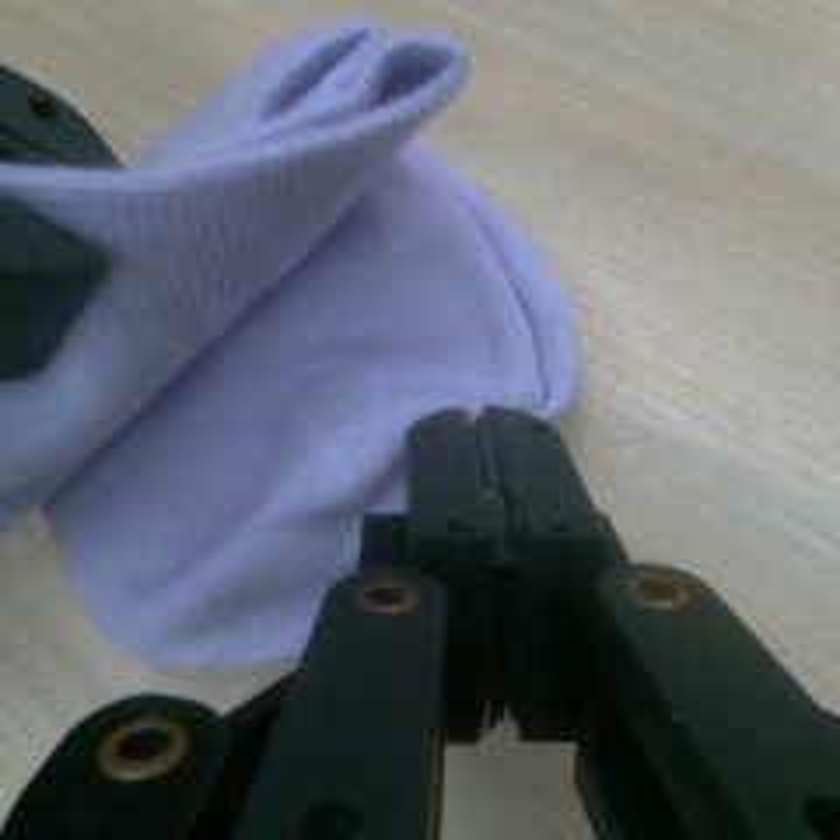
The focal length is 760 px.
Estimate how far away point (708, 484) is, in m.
0.111
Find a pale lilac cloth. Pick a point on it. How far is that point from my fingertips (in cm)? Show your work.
Where the fingertips would meet: pixel (464, 464), depth ≈ 11.2 cm
Pale lilac cloth: pixel (330, 302), depth ≈ 11.3 cm
Forward = object depth - fingertip depth = 11.3 - 11.2 = 0.1 cm
Right of the fingertips ≈ -2.0 cm
Down from the fingertips ≈ -2.4 cm
Distance = √(forward² + right² + down²) = √(0.1² + (-2.0)² + (-2.4)²) = 3.1 cm
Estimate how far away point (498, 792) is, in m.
0.108
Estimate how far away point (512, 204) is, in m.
0.130
